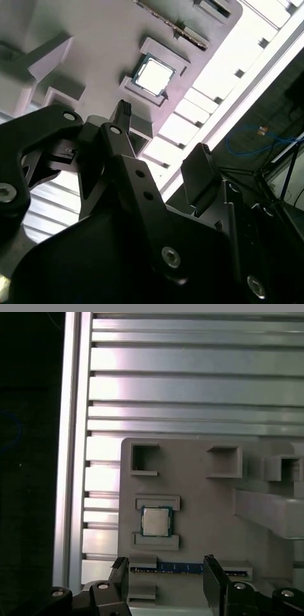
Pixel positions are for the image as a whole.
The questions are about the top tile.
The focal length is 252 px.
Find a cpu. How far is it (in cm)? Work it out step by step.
Position in the image: (153, 73)
Endpoints: (138, 67), (167, 84)
Apparent span = sqrt((167 - 138)**2 + (84 - 67)**2) = 34 px
Real span ~ 3.7 cm
Distance from the camera = focal length * real span / apparent span = 252 * 3.7 / 34 = 27.4 cm
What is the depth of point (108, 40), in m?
0.270
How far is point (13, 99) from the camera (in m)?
0.160
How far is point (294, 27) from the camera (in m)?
0.271
